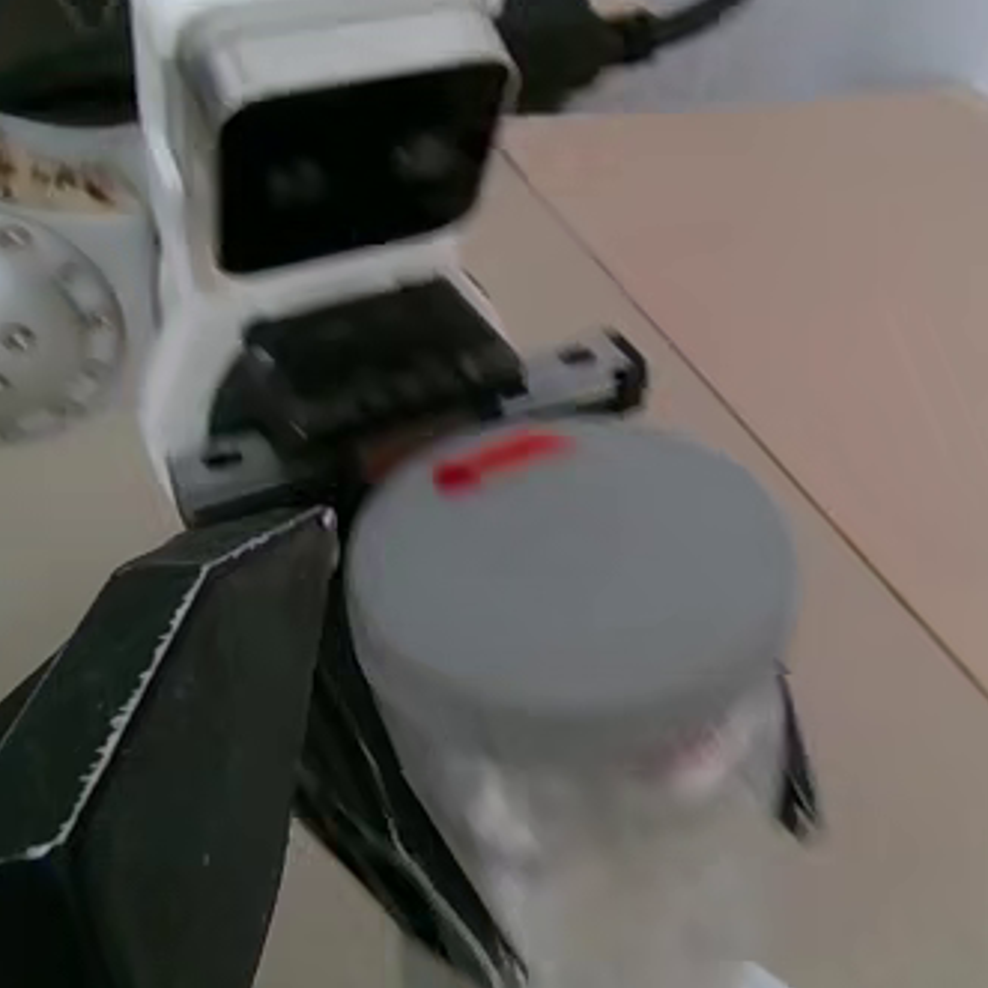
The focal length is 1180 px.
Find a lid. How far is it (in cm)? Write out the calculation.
Pixel: (568, 586)
Edge pixels: (351, 607), (791, 571)
Apparent size = sqrt((791 - 351)^2 + (607 - 571)^2) = 441 px
Real size ≈ 4.7 cm
Distance from the camera = focal length * real size / apparent size = 1180 * 4.7 / 441 = 12.6 cm
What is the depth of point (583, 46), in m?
0.18
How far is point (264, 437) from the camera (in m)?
0.17
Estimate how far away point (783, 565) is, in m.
0.13
